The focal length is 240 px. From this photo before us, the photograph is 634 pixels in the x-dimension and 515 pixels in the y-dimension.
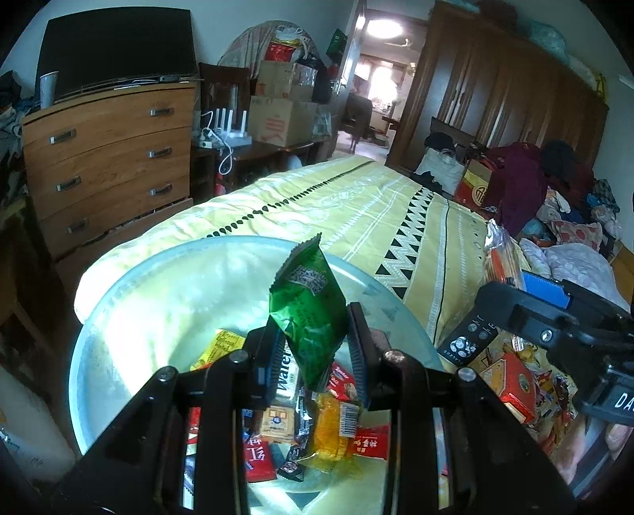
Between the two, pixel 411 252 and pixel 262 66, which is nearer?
pixel 411 252

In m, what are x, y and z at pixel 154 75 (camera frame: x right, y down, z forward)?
(-0.697, -0.776, 0.678)

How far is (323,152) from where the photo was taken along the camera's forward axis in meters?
2.175

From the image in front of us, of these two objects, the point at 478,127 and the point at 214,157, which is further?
the point at 478,127

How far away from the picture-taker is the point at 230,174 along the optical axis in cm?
118.9

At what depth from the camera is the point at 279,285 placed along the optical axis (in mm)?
86

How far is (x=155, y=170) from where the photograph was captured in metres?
0.828

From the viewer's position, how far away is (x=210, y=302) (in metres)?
0.318

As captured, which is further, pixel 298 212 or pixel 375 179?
pixel 375 179

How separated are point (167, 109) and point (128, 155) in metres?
0.238

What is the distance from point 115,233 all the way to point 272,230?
0.774 meters

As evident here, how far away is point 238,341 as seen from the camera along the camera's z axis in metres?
0.275

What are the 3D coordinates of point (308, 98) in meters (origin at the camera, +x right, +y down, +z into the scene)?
(-0.040, -1.121, 1.533)

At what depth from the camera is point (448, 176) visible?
5.109 ft

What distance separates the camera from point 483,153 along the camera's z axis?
133.7cm

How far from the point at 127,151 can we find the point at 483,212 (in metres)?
2.044

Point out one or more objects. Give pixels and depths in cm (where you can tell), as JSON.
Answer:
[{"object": "clear glass bowl", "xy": [130, 301]}, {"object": "green snack packet", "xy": [307, 309], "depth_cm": 8.9}, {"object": "red box", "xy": [514, 380]}]

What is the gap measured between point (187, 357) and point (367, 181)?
894 mm
